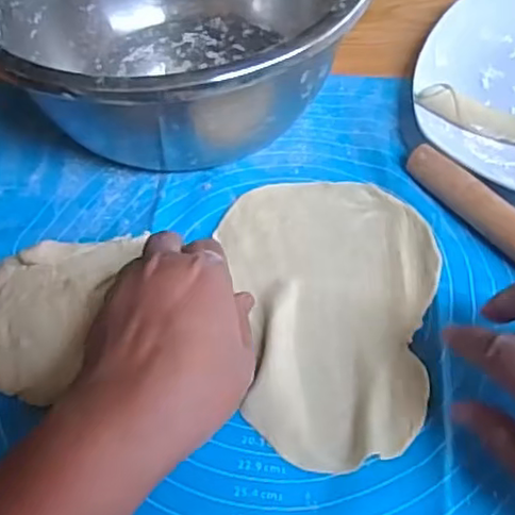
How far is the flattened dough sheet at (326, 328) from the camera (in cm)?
39.0
